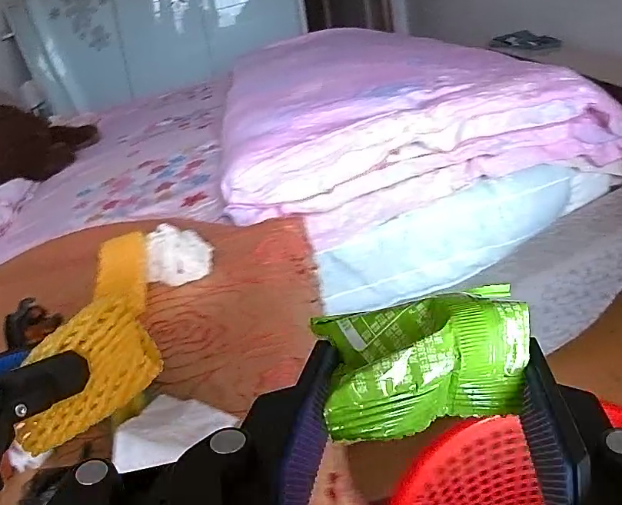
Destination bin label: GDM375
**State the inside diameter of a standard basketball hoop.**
A standard basketball hoop is 18 inches (about 46 cm) across on the inside.

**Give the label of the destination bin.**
The destination bin label is GDM375.

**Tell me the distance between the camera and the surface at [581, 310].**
89.7 centimetres

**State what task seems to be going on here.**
A gripper seems to be tidying up litter, holding a crumpled green wrapper above a red basket.

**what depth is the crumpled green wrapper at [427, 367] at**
9.3 centimetres

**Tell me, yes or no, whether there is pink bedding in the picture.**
Yes, there is pink bedding in the picture.

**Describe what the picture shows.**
A black gripper holds a shiny green wrapper near a red perforated container, with a yellow foam net and crumpled white tissue on a brown wood-patterned surface and a bed with folded pink bedding behind.

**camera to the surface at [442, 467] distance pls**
28.1 centimetres

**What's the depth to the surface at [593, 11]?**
176.7 centimetres

